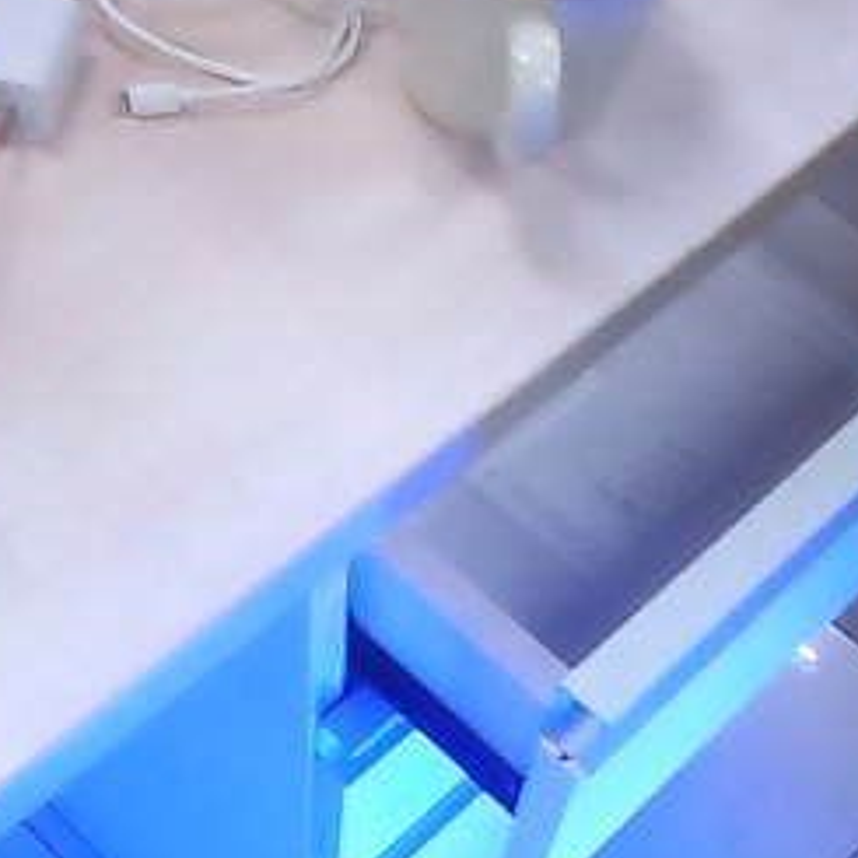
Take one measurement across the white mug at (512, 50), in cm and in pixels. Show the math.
True span ~ 7.4 cm
Edges: (398, 25), (617, 73)
Apparent span = sqrt((617 - 398)**2 + (73 - 25)**2) = 224 px
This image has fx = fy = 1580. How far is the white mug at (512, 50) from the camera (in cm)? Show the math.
Depth = focal length * true span / apparent span = 1580 * 7.4 / 224 = 52.2 cm
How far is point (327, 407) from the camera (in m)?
0.49
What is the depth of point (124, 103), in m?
0.55
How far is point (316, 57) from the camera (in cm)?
57.1
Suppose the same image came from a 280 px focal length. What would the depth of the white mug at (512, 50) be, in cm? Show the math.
Depth = focal length * true span / apparent span = 280 * 7.4 / 224 = 9.2 cm
